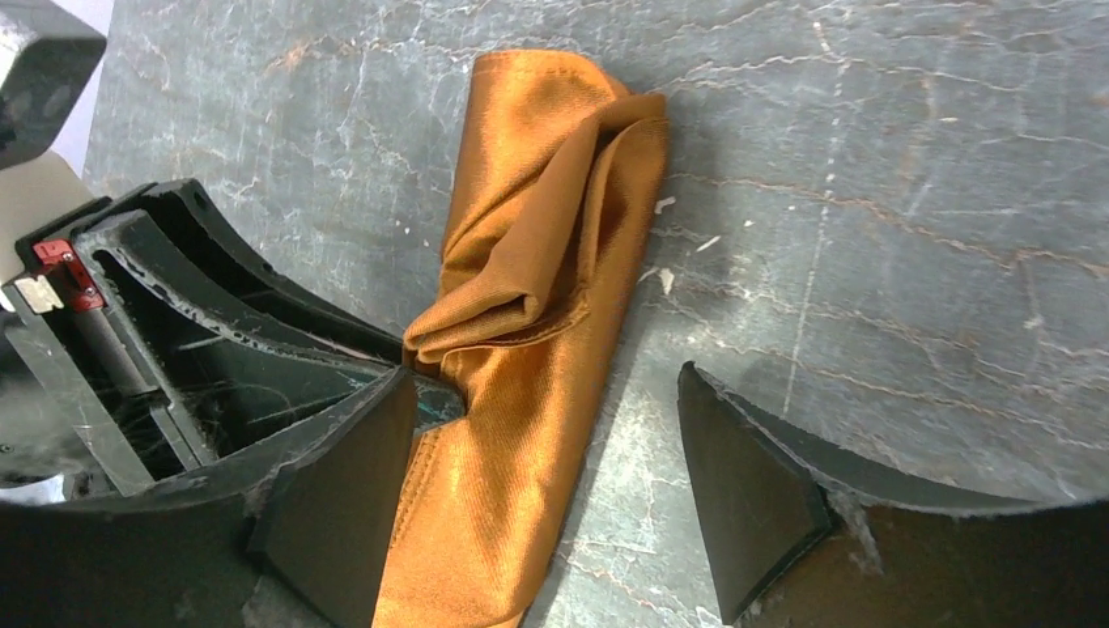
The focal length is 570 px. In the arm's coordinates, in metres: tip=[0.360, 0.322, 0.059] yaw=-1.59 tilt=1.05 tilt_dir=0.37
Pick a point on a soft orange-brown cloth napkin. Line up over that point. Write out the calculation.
Soft orange-brown cloth napkin: at (564, 138)
Where the gripper would land: (627, 370)
Gap right in the image ≈ -0.007 m
Gap up in the image ≈ 0.073 m
Image right, in the arm's axes = (cos(yaw), sin(yaw)) = (cos(-1.59), sin(-1.59)) = (-0.019, -1.000)
Image up, in the arm's axes = (-sin(yaw), cos(yaw)) = (1.000, -0.019)
Move = gap right · image right + gap up · image up = -0.007 · (-0.019, -1.000) + 0.073 · (1.000, -0.019) = (0.073, 0.006) m
Goal = tip + move = (0.360, 0.322) + (0.073, 0.006) = (0.433, 0.328) m
Distance to move = √(0.073² + 0.006²) = 0.073 m
Lined up before moving (within 0.02 m)? 0.073 ≥ 0.02, so no
